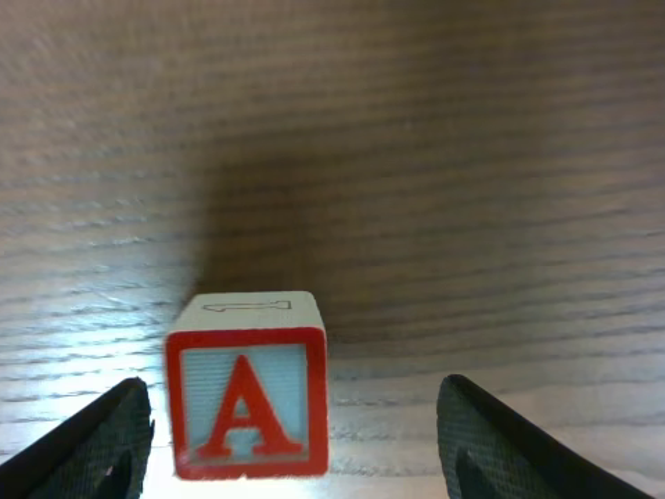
What depth would a depth sensor at the camera report for the spot at (92, 57), in inches?
=> 3.9 inches
Report the depth value at the spot at (31, 158). Give it in inches.
=> 3.9 inches
Could you estimate how far the spot at (337, 366) is from the camera, in inches?
=> 4.5 inches
Depth to the spot at (589, 284), please. Give it in inches.
=> 4.7 inches
If I'm looking through this camera, how far away is the spot at (155, 179), in inches?
=> 4.1 inches
What's the depth of the spot at (482, 75) in this frame, in inches?
=> 4.4 inches
